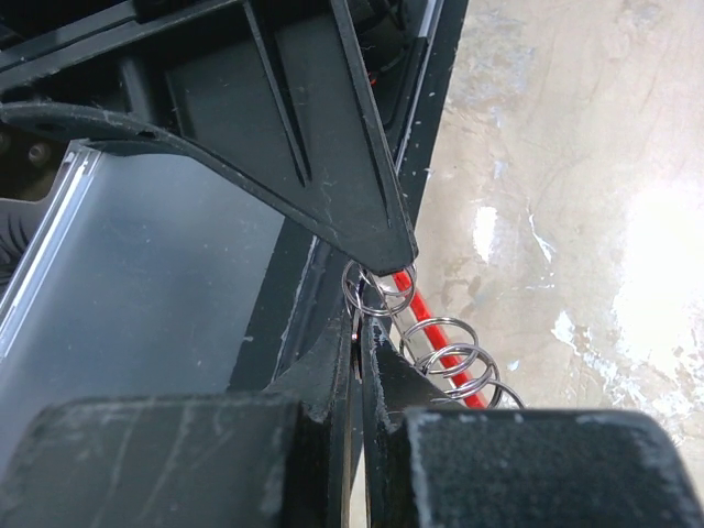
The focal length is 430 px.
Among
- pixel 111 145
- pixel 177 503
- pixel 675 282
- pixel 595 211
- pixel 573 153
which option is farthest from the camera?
pixel 573 153

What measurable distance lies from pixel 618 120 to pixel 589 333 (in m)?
0.194

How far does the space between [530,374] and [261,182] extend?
0.280m

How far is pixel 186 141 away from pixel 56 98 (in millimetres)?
42

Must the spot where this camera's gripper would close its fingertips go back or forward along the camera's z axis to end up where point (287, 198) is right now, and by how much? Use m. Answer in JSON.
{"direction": "back", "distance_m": 0.025}

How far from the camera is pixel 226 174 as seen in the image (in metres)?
0.121

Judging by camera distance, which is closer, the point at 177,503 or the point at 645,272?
the point at 177,503

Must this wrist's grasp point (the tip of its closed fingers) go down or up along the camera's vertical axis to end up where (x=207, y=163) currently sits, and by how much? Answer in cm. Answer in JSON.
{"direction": "up", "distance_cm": 4.8}

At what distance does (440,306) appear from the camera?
380mm

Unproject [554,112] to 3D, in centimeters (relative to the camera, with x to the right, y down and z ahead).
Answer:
(18.3, -14.8, 40.3)

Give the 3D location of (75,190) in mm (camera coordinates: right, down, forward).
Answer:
(-463, -129, 695)

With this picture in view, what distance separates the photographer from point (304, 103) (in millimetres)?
120

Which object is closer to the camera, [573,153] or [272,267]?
[573,153]

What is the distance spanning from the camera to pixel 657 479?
0.030 metres

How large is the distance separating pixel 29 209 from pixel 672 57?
966 millimetres

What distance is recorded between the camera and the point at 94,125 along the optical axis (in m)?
0.123

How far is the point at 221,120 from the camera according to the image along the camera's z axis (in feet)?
0.407

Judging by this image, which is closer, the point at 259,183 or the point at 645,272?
the point at 259,183

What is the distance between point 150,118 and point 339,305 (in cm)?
30.7

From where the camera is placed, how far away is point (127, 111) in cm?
12.0

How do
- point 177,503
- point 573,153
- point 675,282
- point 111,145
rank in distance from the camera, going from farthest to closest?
point 573,153 → point 675,282 → point 111,145 → point 177,503

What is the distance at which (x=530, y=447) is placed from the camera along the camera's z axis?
3.2 cm

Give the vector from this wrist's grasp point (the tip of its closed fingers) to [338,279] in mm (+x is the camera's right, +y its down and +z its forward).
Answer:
(-21, -9, 278)

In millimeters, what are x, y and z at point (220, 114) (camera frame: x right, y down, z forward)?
(-40, -45, 124)

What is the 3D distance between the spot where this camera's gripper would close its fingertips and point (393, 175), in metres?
0.054

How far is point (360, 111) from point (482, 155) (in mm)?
331

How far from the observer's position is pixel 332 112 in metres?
0.120
